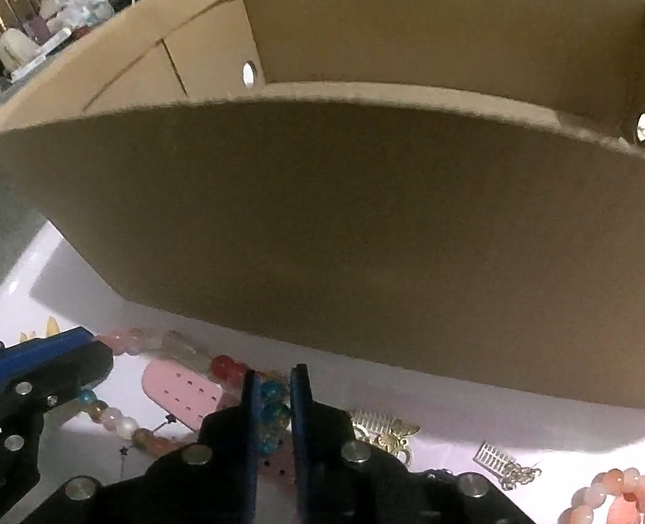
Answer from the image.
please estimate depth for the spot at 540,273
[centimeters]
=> 6.9 centimeters.
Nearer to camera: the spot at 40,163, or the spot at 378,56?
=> The spot at 40,163.
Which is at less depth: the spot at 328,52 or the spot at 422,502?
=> The spot at 422,502.
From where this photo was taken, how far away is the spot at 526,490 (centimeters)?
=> 10.3 centimeters.
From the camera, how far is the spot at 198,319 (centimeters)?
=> 16.1 centimeters.
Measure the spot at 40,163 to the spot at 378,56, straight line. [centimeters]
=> 23.9 centimeters.
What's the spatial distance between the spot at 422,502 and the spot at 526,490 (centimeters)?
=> 7.6 centimeters.
